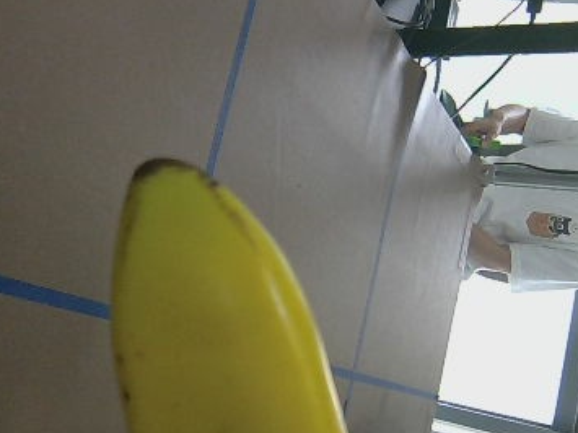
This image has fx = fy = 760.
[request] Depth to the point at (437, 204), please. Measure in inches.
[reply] 44.5 inches
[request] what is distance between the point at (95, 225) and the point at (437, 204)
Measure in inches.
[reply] 28.7 inches
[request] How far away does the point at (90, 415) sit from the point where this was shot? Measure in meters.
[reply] 0.500 meters
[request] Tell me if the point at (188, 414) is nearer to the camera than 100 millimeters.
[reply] No
